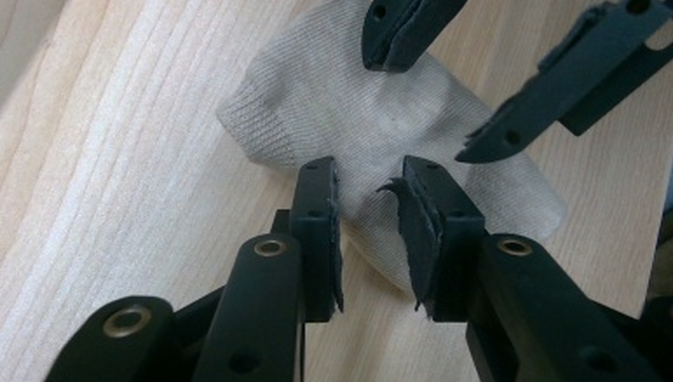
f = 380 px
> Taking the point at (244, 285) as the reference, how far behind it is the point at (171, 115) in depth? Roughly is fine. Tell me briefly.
By about 8 cm.
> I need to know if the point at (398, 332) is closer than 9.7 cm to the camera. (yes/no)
no
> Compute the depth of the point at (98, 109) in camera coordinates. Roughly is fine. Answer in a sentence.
The point at (98, 109) sits about 14 cm away.
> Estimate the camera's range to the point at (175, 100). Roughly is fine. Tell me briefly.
Depth: 14 cm.
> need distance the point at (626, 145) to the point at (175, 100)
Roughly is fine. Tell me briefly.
Close to 17 cm.
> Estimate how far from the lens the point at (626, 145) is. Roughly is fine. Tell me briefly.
Depth: 14 cm.
